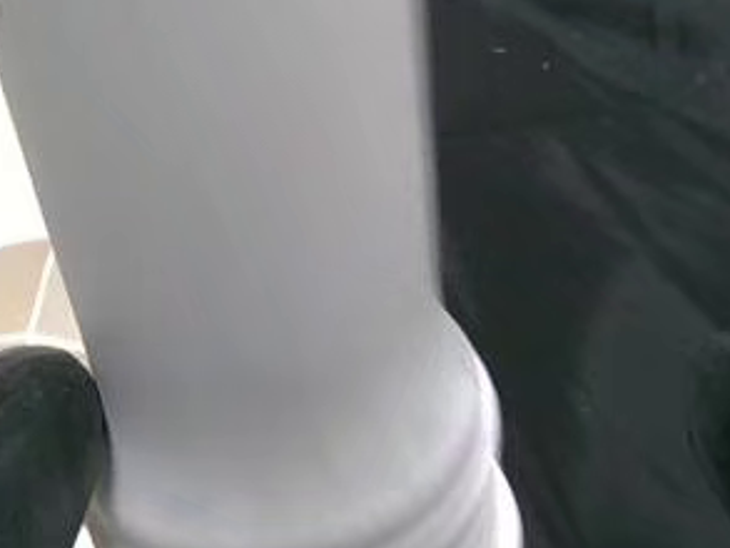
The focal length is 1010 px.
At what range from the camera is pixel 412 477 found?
9.7 centimetres

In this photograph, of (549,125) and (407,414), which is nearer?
(407,414)

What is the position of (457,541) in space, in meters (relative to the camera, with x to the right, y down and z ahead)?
(0.009, 0.027, 0.102)

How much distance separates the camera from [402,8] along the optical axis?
0.255ft

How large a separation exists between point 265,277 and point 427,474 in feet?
0.10

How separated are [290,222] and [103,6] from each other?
2.2cm

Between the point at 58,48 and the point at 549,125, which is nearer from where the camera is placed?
the point at 58,48

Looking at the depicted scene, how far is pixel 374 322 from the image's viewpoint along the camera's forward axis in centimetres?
8.9

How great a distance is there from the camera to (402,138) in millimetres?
84

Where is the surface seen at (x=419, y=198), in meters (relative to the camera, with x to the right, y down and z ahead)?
(0.005, -0.007, 0.091)

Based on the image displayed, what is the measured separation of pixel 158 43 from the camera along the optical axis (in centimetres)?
7.3

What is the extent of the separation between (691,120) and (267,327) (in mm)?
208

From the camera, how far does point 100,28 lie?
0.236 ft

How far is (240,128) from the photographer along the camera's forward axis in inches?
3.01

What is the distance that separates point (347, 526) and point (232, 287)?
0.03m

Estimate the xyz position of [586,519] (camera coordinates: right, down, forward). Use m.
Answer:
(0.033, 0.037, 0.153)

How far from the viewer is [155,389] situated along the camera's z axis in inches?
3.55

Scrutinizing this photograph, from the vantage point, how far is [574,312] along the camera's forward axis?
204 mm

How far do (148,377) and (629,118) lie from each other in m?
0.20
